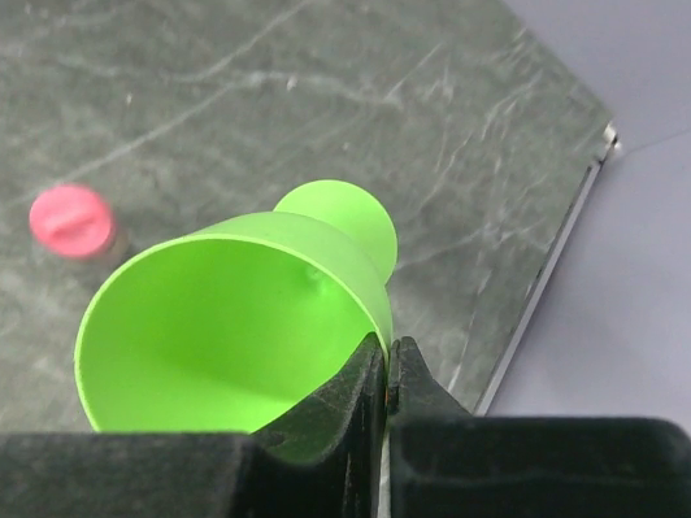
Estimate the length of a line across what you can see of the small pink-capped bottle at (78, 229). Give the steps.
Actual size ≈ 4.3 cm
Endpoints: (71, 259), (89, 189)
Apparent size = √((89 − 71)² + (259 − 189)²) = 72 px
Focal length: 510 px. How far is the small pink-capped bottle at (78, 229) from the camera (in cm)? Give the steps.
Depth = focal length × actual size ÷ apparent size = 510 × 4.3 ÷ 72 = 30.5 cm
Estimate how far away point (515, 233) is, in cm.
58.9
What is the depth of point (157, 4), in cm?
43.8
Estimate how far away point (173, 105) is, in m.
0.439
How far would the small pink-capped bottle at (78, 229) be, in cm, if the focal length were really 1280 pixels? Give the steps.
Depth = focal length × actual size ÷ apparent size = 1280 × 4.3 ÷ 72 = 76.4 cm
